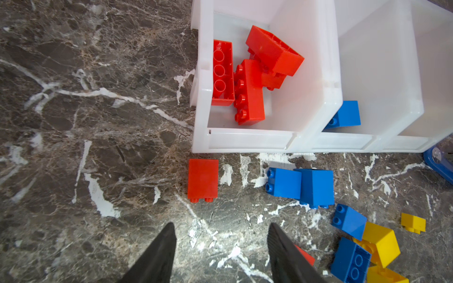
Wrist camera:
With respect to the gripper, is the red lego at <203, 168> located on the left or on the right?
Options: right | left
left

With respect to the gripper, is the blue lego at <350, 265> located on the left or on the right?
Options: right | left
right

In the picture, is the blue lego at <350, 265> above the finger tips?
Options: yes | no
no

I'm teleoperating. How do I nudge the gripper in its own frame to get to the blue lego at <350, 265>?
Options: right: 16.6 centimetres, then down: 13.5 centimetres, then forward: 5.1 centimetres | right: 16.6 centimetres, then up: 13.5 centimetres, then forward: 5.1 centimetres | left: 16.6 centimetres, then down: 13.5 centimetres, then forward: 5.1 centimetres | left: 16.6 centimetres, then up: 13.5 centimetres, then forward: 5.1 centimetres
right: 16.6 centimetres, then down: 13.5 centimetres, then forward: 5.1 centimetres

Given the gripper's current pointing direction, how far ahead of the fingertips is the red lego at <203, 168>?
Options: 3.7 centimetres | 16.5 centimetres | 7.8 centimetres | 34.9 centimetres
7.8 centimetres

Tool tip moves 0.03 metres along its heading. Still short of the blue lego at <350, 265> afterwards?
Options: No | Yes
Yes

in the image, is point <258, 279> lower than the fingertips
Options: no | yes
yes

